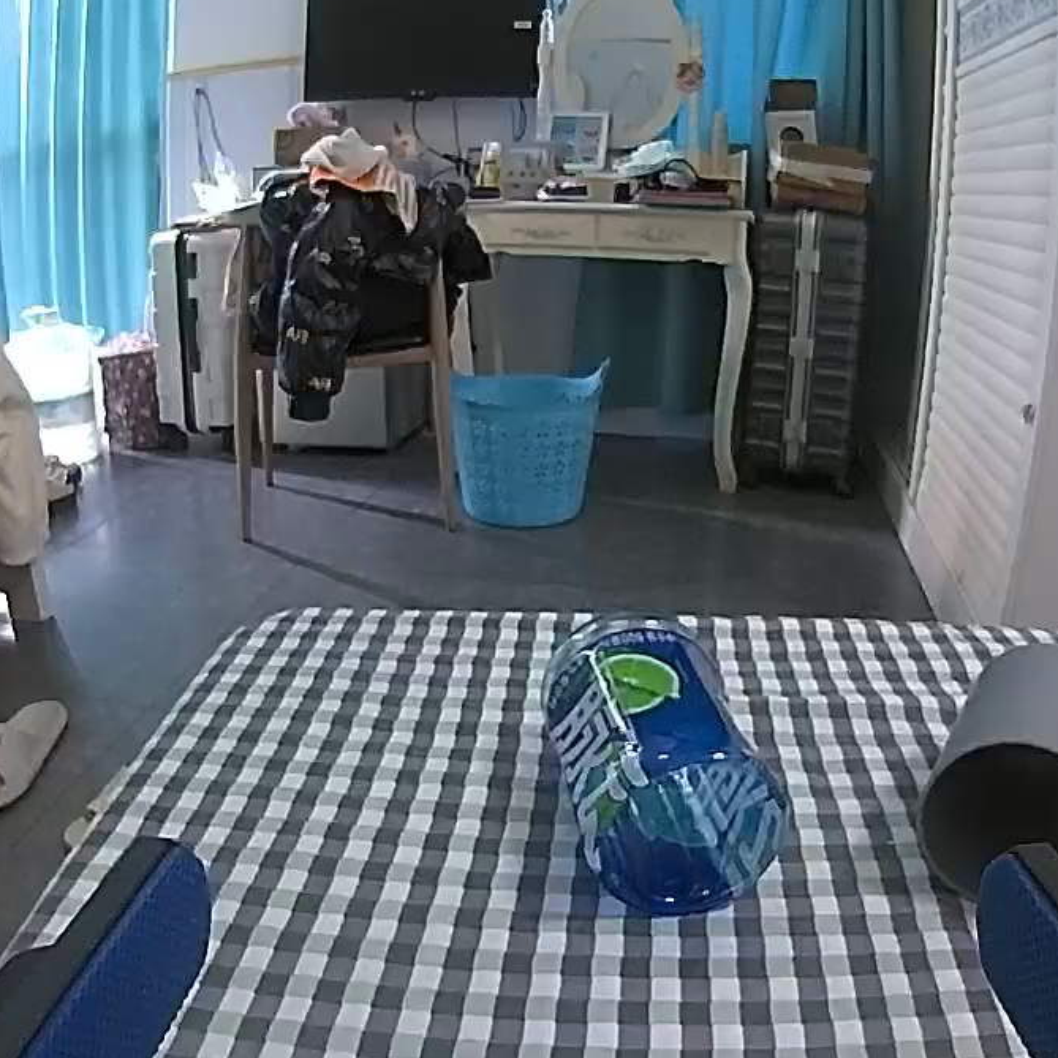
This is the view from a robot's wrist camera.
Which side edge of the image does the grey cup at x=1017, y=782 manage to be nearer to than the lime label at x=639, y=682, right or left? Right
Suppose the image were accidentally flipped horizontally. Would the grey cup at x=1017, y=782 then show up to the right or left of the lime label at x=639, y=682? Left
